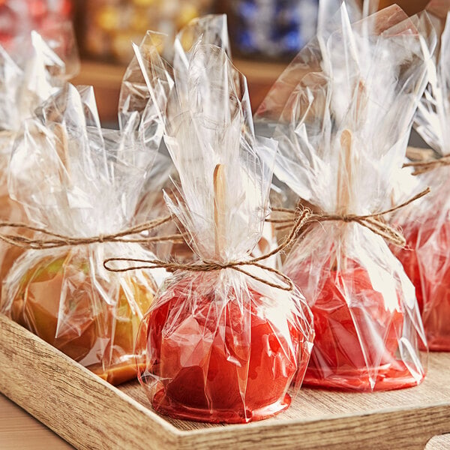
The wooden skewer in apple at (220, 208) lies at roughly 68.3 centimeters from the camera.
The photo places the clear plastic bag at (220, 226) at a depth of 68.2 centimeters.
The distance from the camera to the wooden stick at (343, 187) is 74.1 centimeters.
